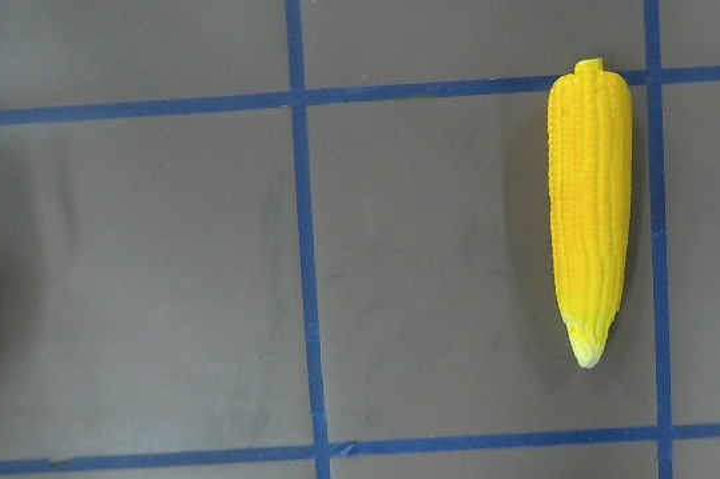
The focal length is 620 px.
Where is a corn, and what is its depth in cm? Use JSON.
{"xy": [589, 110], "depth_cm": 36.8}
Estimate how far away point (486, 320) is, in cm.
42.3
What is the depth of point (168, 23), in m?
0.410
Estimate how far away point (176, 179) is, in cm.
41.8
